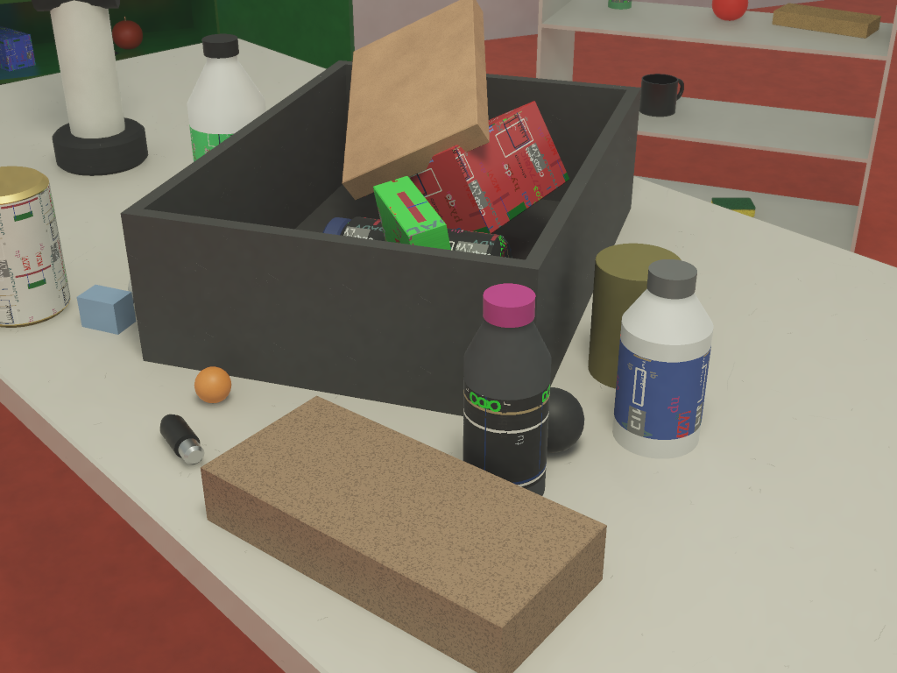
(1) The box located at (408, 533) — depth? No need to be exact.
Solution: Approximately 62 centimeters
(2) The spot at pixel (440, 325) — depth? No need to be exact.
Solution: Approximately 76 centimeters
(3) How far away from the viewer does the ball located at (212, 385) sit? No need to be exact.
Solution: Approximately 79 centimeters
(4) how far between the plug located at (181, 439) and the box located at (408, 533)
No need to be exact.
Solution: Approximately 20 centimeters
(5) Looking at this photo, is the spot at pixel (113, 303) farther from the camera than the plug located at (181, 439)?
Solution: Yes
(6) The spot at pixel (453, 60) is less than 160 centimeters from camera, true?
Solution: Yes
(7) Could you estimate how far the spot at pixel (196, 357) is from the camera? No need to be exact.
Solution: Approximately 84 centimeters
(8) The spot at pixel (485, 193) is how far from the camera? No need to be exact.
Solution: Approximately 91 centimeters
